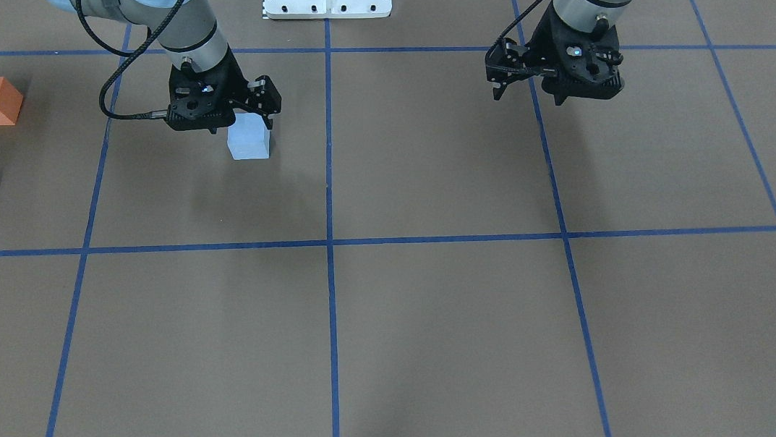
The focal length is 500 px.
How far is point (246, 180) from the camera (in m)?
0.875
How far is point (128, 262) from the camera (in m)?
0.807
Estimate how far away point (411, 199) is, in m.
0.876
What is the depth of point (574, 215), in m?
0.879
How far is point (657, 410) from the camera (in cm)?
75.1
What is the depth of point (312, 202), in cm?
86.2
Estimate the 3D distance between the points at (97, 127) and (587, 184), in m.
0.889
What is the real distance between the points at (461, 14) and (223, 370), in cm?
81.9
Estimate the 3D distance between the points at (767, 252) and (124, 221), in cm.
110.0
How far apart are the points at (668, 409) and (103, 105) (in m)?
1.072
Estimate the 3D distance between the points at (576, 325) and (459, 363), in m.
0.201
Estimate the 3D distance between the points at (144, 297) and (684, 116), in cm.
103.1
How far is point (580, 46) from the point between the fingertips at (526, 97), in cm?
17.2
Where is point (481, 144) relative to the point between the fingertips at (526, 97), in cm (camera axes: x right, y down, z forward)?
-2.0, 5.4, 19.7
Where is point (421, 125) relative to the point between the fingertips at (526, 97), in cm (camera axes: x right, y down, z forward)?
-12.9, 1.9, 20.4
